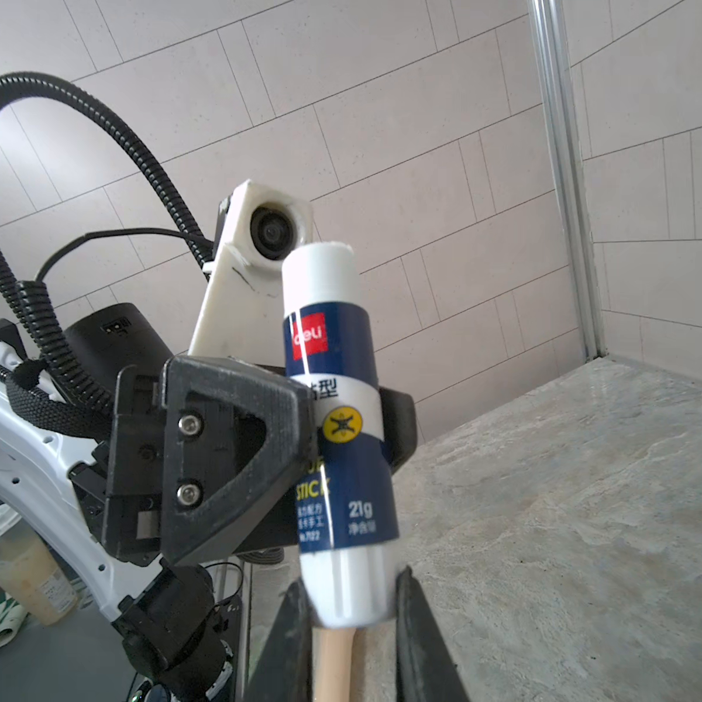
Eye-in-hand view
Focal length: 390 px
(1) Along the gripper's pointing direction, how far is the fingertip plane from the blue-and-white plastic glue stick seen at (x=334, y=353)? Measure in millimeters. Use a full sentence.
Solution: The gripper's remaining advance to be level with the blue-and-white plastic glue stick seen at (x=334, y=353) is 31 mm.
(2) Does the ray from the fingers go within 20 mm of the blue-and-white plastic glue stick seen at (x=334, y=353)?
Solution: No
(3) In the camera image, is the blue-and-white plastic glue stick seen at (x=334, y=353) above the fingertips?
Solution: Yes.
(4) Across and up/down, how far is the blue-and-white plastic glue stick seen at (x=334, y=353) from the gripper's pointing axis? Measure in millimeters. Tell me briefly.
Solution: You'd move 4 mm left and 47 mm up.
